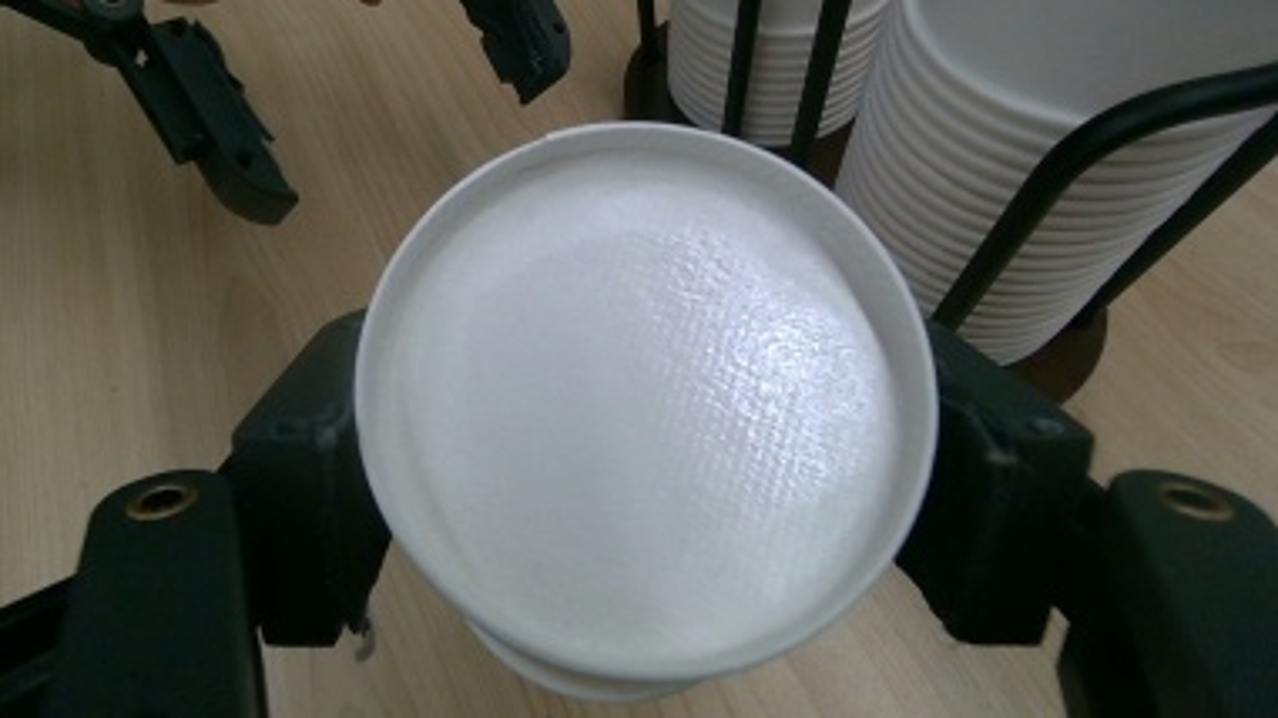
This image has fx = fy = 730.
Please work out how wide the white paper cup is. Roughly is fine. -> approximately 6 cm
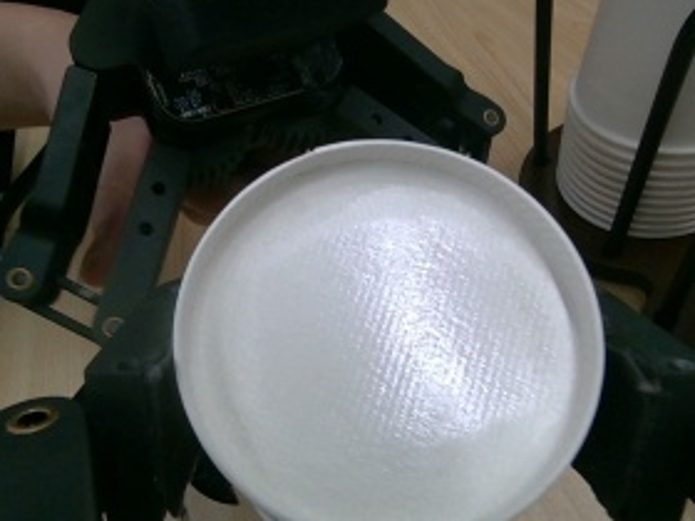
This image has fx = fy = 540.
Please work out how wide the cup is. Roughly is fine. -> approximately 6 cm
